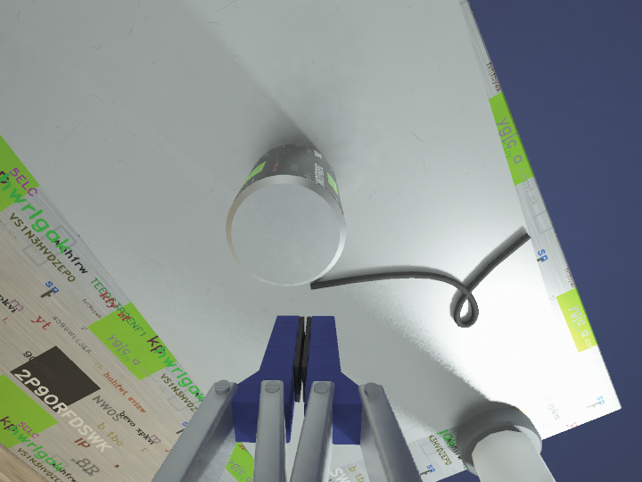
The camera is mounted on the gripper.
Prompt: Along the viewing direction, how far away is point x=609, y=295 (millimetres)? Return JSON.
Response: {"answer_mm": 1463}

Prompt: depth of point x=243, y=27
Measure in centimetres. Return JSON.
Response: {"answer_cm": 30.0}

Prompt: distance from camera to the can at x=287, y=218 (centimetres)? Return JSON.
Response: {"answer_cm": 24.2}

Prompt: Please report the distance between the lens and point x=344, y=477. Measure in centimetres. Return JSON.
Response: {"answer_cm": 49.3}

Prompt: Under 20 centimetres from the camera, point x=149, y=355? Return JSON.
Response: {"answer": false}

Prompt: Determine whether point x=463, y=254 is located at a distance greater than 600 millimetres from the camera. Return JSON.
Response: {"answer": false}

